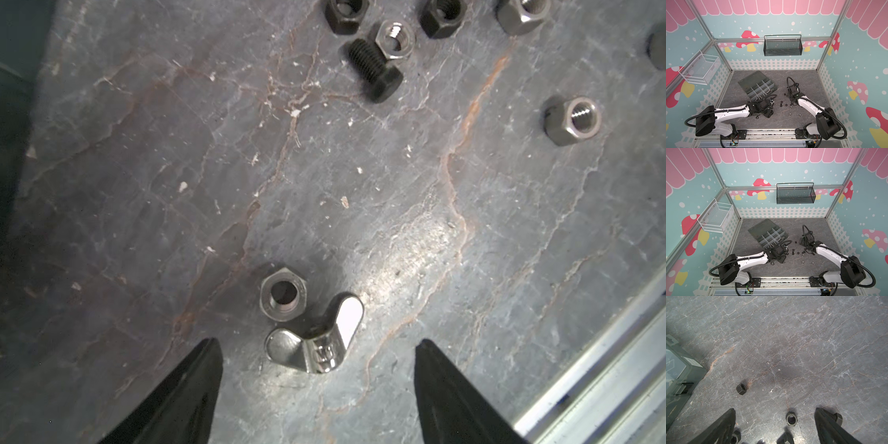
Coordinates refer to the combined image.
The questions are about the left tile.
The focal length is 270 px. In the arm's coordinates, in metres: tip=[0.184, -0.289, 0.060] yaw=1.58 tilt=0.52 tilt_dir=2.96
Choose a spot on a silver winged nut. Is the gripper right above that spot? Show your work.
Silver winged nut: pixel (314, 346)
Where the gripper would land: (302, 307)
Offset right in the picture ~ 0.005 m
Offset up in the picture ~ -0.014 m
Picture right, in the arm's axes = (cos(yaw), sin(yaw)) = (cos(1.58), sin(1.58)) = (-0.009, 1.000)
Picture up, in the arm's axes = (-sin(yaw), cos(yaw)) = (-1.000, -0.009)
Move = offset right * picture right + offset up * picture up = 0.005 * (-0.009, 1.000) + (-0.014) * (-1.000, -0.009) = (0.014, 0.005) m
Target = tip + move = (0.184, -0.289) + (0.014, 0.005) = (0.198, -0.284) m
Distance to move = sqrt(0.014**2 + 0.005**2) = 0.015 m
Lined up (within 0.02 m)? 0.015 < 0.02, so yes
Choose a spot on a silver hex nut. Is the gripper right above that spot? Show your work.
Silver hex nut: pixel (283, 293)
Where the gripper would land: (302, 307)
Offset right in the picture ~ -0.010 m
Offset up in the picture ~ 0.007 m
Picture right, in the arm's axes = (cos(yaw), sin(yaw)) = (cos(1.58), sin(1.58)) = (-0.009, 1.000)
Picture up, in the arm's axes = (-sin(yaw), cos(yaw)) = (-1.000, -0.009)
Move = offset right * picture right + offset up * picture up = -0.010 * (-0.009, 1.000) + 0.007 * (-1.000, -0.009) = (-0.007, -0.010) m
Target = tip + move = (0.184, -0.289) + (-0.007, -0.010) = (0.177, -0.299) m
Distance to move = sqrt((-0.007)**2 + (-0.010)**2) = 0.012 m
Lined up (within 0.02 m)? 0.012 < 0.02, so yes
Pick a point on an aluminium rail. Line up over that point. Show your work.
Aluminium rail: pixel (628, 365)
Where the gripper would land: (302, 307)
Offset right in the picture ~ 0.205 m
Offset up in the picture ~ -0.043 m
Picture right, in the arm's axes = (cos(yaw), sin(yaw)) = (cos(1.58), sin(1.58)) = (-0.009, 1.000)
Picture up, in the arm's axes = (-sin(yaw), cos(yaw)) = (-1.000, -0.009)
Move = offset right * picture right + offset up * picture up = 0.205 * (-0.009, 1.000) + (-0.043) * (-1.000, -0.009) = (0.041, 0.205) m
Target = tip + move = (0.184, -0.289) + (0.041, 0.205) = (0.225, -0.084) m
Distance to move = sqrt(0.041**2 + 0.205**2) = 0.209 m
Lined up to begin with (within 0.02 m)? 0.209 >= 0.02, so no
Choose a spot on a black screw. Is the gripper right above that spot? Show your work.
Black screw: pixel (373, 69)
Where the gripper would land: (302, 307)
Offset right in the picture ~ 0.038 m
Offset up in the picture ~ 0.120 m
Picture right, in the arm's axes = (cos(yaw), sin(yaw)) = (cos(1.58), sin(1.58)) = (-0.009, 1.000)
Picture up, in the arm's axes = (-sin(yaw), cos(yaw)) = (-1.000, -0.009)
Move = offset right * picture right + offset up * picture up = 0.038 * (-0.009, 1.000) + 0.120 * (-1.000, -0.009) = (-0.120, 0.037) m
Target = tip + move = (0.184, -0.289) + (-0.120, 0.037) = (0.064, -0.252) m
Distance to move = sqrt((-0.120)**2 + 0.037**2) = 0.126 m
Lined up (within 0.02 m)? 0.126 >= 0.02, so no
